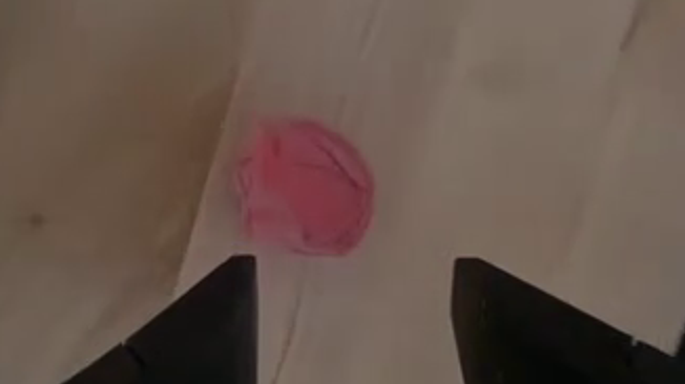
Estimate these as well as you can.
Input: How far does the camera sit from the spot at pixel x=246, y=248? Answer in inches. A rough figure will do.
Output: around 6 inches
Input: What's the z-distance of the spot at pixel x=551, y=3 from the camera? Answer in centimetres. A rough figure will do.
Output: around 17 centimetres
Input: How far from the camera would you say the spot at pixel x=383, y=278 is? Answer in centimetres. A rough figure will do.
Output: around 16 centimetres
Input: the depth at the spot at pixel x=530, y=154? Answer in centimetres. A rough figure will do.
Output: around 18 centimetres
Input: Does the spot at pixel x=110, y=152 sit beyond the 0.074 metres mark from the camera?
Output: yes
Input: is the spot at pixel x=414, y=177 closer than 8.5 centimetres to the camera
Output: no
